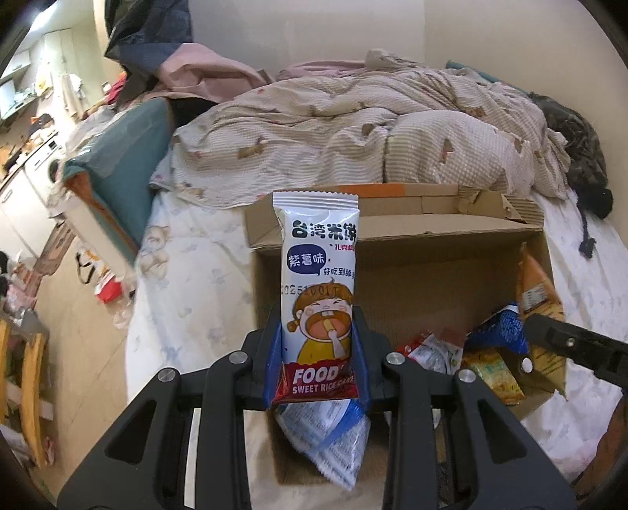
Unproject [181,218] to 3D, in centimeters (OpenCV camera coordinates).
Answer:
(-26.2, -6.4, 42.0)

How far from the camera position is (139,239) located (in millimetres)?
392

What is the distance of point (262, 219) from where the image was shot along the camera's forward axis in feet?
0.575

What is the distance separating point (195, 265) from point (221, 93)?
70.3cm

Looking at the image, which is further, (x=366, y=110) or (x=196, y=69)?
(x=196, y=69)

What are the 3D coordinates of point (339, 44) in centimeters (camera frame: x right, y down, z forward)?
(14.4, -123.5, 104.0)

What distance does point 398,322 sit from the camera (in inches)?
9.50

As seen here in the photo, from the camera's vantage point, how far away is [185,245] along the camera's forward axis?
38.3 cm

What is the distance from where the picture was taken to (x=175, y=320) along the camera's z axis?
0.955ft

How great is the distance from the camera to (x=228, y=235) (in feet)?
1.300

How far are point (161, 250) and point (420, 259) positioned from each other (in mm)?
417

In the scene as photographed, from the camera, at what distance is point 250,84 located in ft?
2.571

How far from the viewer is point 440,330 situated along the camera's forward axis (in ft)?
0.779

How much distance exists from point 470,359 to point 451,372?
0.028m

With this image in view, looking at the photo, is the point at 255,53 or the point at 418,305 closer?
the point at 418,305

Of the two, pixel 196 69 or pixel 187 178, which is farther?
pixel 196 69

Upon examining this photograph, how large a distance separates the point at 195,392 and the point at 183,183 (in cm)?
49.6

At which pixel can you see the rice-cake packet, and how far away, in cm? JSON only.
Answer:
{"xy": [318, 298], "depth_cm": 10.2}
